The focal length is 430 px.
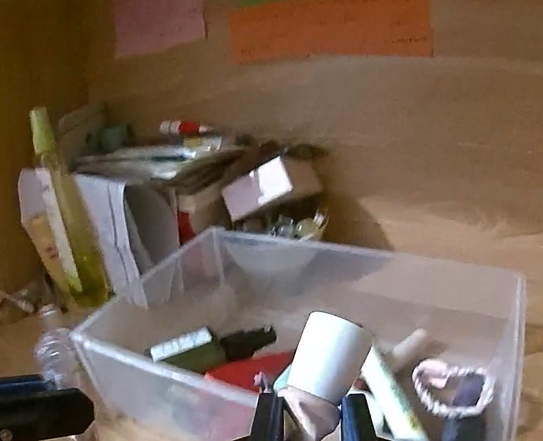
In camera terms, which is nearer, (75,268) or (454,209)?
(454,209)

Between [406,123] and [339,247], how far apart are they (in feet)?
0.50

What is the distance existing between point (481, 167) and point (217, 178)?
250mm

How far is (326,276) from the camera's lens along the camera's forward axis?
327mm

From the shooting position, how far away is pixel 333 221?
454 millimetres

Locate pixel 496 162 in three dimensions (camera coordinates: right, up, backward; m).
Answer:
(0.199, 0.060, -0.346)

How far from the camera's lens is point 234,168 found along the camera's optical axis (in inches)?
15.36

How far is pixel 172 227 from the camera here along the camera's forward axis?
0.41 m

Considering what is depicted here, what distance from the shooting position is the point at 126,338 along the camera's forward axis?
11.07 inches

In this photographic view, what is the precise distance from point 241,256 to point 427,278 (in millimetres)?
157

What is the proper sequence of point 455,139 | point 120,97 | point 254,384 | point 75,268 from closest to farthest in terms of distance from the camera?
1. point 254,384
2. point 455,139
3. point 75,268
4. point 120,97

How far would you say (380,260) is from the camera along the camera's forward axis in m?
0.30

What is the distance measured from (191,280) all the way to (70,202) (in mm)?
165

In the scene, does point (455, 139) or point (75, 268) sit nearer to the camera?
point (455, 139)

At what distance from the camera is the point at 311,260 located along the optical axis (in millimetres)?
327

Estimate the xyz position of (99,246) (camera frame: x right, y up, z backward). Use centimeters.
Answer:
(-18.4, -2.2, -43.0)

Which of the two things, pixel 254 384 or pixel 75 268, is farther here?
pixel 75 268

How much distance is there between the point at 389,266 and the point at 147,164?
239mm

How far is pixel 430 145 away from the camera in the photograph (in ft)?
1.23

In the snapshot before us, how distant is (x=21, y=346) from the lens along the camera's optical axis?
0.38 m

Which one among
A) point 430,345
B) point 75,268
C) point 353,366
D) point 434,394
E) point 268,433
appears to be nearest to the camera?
point 268,433

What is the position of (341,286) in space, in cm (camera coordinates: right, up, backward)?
(5.4, -5.0, -32.2)

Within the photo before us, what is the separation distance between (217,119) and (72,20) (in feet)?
0.96
